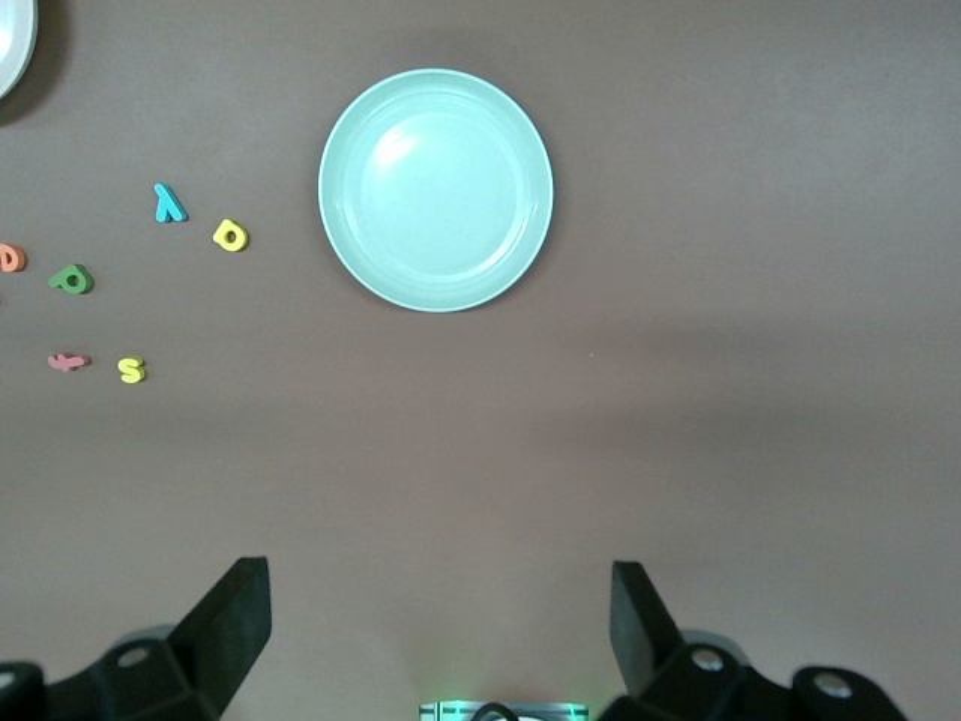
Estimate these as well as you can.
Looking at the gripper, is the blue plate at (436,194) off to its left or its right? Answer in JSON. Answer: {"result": "left"}
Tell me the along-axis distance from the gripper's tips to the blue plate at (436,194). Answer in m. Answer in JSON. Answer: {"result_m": 0.369}
